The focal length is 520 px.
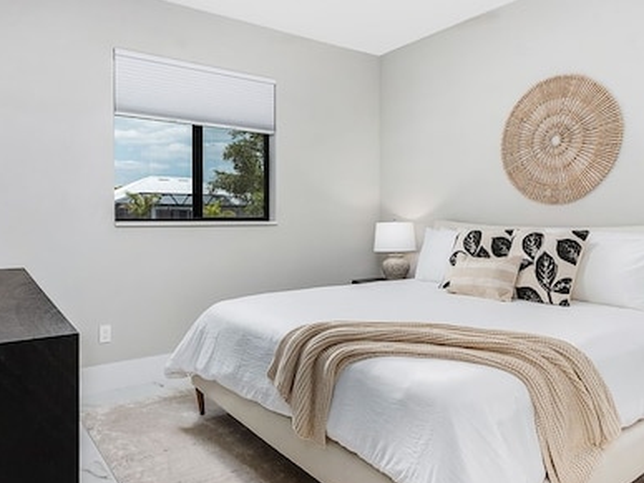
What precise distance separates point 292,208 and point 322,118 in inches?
32.3

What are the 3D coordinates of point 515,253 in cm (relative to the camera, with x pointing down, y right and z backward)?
(6, 110, -289)

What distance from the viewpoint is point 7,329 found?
1.09m

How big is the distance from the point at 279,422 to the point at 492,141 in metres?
2.56

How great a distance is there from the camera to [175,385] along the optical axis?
11.4ft

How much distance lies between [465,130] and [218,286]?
2.20 meters

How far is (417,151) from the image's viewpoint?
14.3ft

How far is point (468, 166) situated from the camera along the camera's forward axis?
12.8ft

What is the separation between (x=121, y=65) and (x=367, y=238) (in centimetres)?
239

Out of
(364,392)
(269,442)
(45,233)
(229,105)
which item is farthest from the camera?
(229,105)

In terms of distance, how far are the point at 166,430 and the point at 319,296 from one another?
1.04 m

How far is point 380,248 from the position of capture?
4209 millimetres

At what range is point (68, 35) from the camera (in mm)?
3318

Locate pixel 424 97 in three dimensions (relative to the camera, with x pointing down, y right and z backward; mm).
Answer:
(-1202, 857, -4277)

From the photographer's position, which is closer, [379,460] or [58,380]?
[58,380]

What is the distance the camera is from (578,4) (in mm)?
3132

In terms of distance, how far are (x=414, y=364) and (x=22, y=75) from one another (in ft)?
9.59

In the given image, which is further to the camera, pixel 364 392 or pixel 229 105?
pixel 229 105

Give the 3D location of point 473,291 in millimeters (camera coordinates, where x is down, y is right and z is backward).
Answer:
(275, 850, -2861)

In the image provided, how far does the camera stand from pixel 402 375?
1573 millimetres

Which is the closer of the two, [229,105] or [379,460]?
[379,460]

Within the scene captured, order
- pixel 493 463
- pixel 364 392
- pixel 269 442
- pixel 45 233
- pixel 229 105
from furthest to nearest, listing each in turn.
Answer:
pixel 229 105
pixel 45 233
pixel 269 442
pixel 364 392
pixel 493 463

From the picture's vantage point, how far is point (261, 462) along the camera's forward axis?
2.37 m
